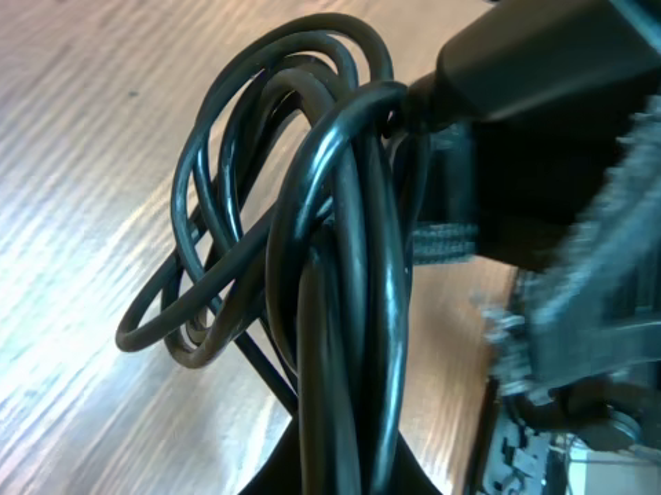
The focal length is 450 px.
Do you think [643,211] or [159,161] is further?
[159,161]

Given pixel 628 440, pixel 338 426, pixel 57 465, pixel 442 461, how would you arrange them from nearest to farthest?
1. pixel 338 426
2. pixel 57 465
3. pixel 628 440
4. pixel 442 461

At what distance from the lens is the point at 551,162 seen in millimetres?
136

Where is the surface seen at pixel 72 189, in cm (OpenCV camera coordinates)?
(-19.0, -4.3, 33.6)

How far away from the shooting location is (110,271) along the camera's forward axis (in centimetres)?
33.1

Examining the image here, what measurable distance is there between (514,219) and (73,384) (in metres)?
0.294

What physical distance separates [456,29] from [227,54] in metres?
0.348

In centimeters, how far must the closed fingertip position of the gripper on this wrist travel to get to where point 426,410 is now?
34.9

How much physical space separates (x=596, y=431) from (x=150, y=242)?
0.368 m

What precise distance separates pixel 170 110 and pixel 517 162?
0.328m

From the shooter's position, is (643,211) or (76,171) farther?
(76,171)

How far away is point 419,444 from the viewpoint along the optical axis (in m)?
0.399

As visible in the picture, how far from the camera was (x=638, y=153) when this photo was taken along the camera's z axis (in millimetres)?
81

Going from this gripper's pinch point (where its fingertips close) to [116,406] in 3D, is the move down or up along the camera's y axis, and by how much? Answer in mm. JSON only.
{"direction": "down", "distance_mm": 74}

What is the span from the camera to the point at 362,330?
79 mm

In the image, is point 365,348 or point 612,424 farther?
point 612,424

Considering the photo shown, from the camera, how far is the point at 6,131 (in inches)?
12.95

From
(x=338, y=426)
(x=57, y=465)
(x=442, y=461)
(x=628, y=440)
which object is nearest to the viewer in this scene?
(x=338, y=426)

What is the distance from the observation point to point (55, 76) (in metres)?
0.355

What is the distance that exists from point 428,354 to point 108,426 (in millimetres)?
276

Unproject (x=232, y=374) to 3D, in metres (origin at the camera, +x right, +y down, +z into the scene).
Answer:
(-0.075, 0.098, 0.346)

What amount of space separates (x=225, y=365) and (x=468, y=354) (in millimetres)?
248

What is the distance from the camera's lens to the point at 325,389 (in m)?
0.072

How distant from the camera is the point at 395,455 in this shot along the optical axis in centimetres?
6.4

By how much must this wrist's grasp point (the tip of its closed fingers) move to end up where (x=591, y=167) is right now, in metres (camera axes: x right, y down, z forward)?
(0.073, -0.058, 0.032)

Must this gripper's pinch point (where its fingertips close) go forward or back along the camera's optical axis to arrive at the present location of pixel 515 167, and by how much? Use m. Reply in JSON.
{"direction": "forward", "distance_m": 0.049}

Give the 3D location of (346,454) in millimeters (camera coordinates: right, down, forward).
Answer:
(2, 30, 65)
